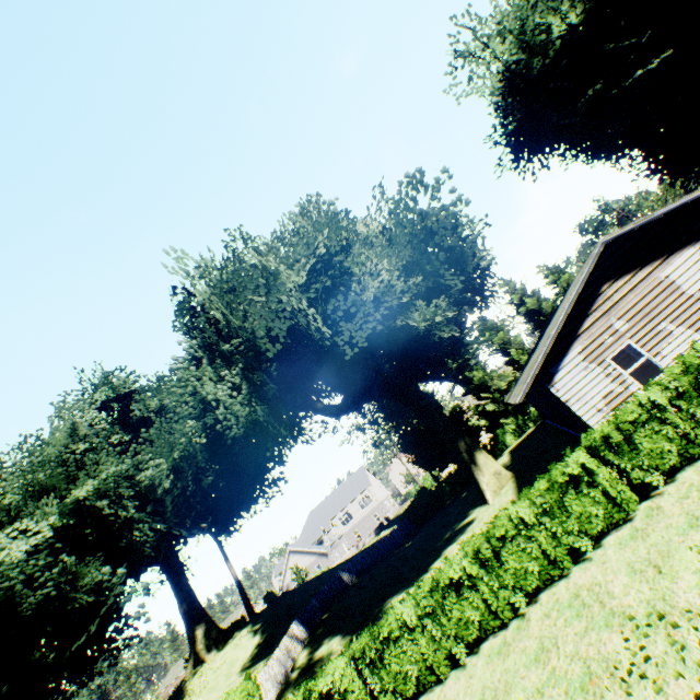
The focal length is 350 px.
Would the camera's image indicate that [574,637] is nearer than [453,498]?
Yes

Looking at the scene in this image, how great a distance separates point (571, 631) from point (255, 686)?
16.8 metres

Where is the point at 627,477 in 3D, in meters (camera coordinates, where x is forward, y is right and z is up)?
(9.02, 7.14, -3.28)

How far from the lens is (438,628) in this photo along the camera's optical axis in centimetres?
893

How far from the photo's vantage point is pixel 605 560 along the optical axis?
793 cm

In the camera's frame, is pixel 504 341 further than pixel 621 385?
Yes

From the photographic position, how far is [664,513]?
7770 millimetres

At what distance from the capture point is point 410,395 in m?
21.3

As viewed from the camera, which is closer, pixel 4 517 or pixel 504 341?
pixel 4 517

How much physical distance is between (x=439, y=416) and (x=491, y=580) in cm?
1571

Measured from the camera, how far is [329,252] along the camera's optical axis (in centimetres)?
1666

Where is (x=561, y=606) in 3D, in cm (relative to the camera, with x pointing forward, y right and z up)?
(771, 467, -565)

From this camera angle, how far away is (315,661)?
18828 mm

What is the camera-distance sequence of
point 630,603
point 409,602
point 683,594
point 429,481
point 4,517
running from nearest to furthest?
1. point 683,594
2. point 630,603
3. point 409,602
4. point 4,517
5. point 429,481

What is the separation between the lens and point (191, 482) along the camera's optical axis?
3225cm

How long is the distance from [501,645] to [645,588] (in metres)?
3.63

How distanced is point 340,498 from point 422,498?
3931cm

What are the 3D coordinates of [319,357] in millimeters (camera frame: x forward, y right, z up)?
(17141, -1473, -348)

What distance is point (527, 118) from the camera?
20.0 metres

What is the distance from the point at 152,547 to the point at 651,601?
123 ft

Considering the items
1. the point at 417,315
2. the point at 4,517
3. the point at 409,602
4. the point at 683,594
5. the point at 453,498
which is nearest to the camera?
the point at 683,594

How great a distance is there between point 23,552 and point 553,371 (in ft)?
92.8

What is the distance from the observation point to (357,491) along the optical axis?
229 ft
